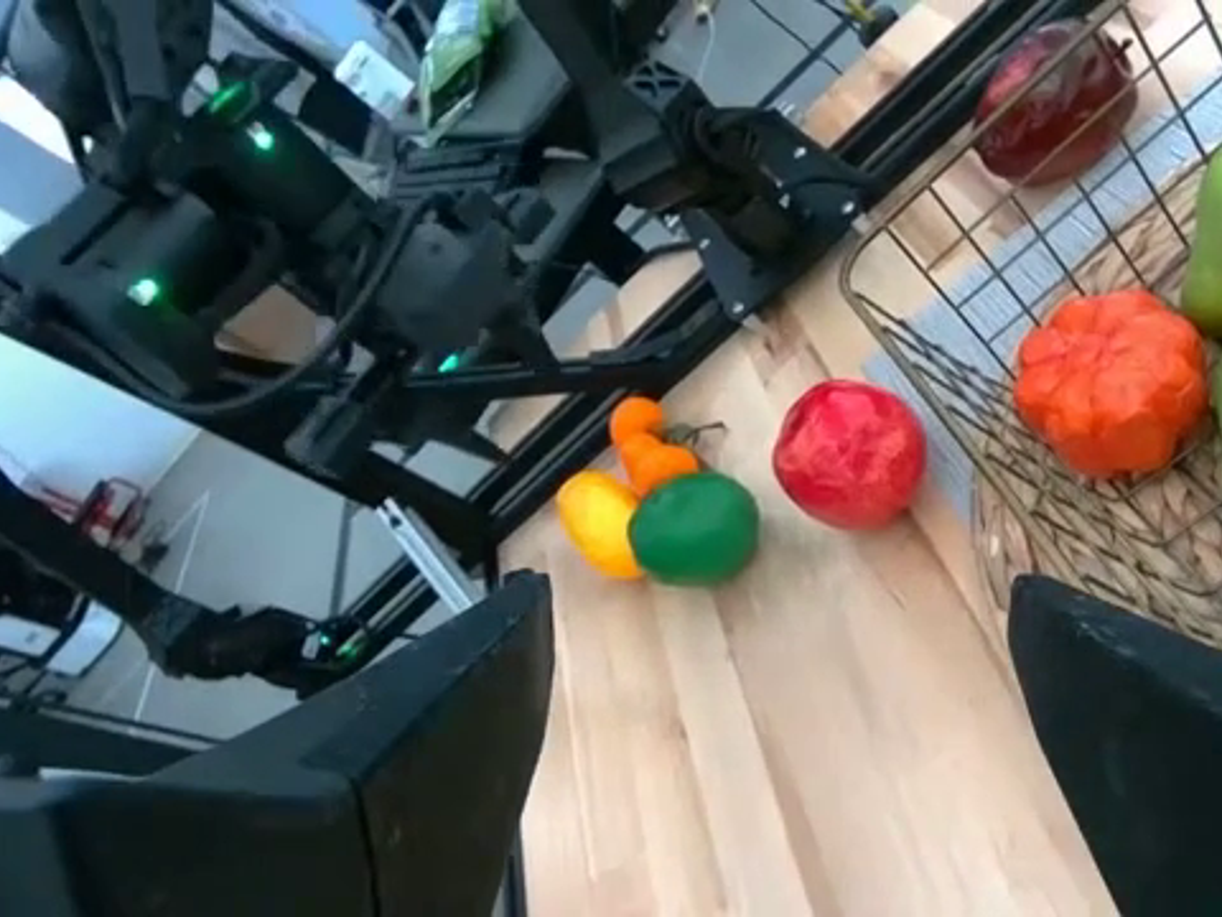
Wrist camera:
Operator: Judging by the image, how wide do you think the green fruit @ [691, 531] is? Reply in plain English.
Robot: I'd estimate 8 cm.
